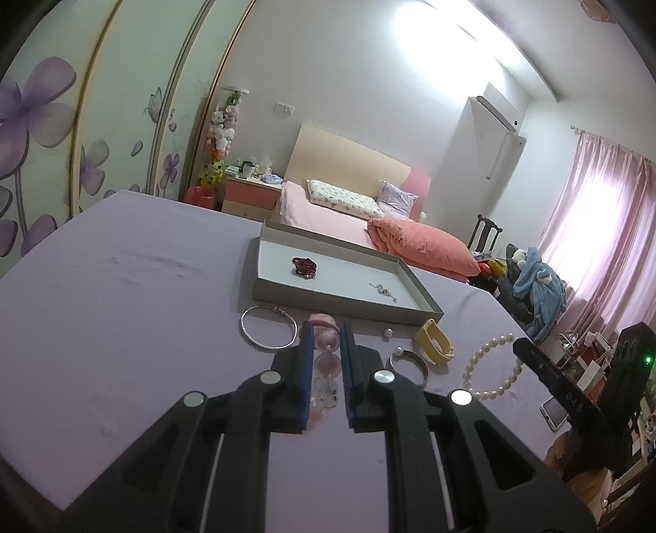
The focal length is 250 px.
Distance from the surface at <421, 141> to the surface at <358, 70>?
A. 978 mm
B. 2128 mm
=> A
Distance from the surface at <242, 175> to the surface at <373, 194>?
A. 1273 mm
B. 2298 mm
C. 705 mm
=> A
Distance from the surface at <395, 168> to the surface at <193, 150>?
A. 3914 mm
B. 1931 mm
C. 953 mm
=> B
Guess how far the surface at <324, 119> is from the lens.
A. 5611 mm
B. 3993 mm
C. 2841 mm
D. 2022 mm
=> D
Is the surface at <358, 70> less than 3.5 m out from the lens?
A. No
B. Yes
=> B
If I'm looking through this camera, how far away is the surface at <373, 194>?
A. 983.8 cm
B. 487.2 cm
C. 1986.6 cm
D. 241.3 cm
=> D
